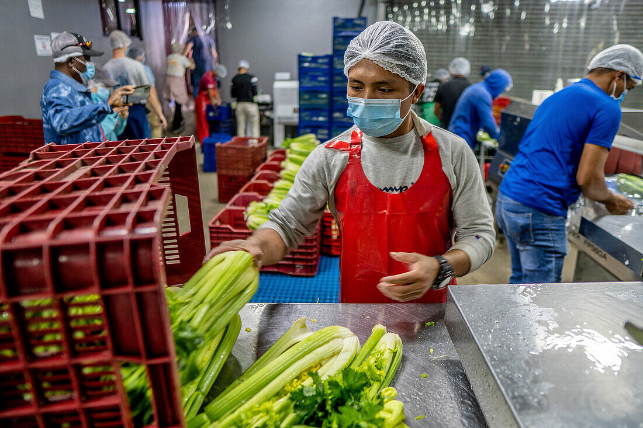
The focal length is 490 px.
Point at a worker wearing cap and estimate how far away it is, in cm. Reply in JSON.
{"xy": [386, 185], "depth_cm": 121.6}
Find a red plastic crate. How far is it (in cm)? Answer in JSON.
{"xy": [293, 260], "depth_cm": 205.1}
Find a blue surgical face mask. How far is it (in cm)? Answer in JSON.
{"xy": [377, 114], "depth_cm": 118.1}
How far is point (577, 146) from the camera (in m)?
1.647
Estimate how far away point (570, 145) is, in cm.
164.8
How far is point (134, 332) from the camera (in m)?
0.746
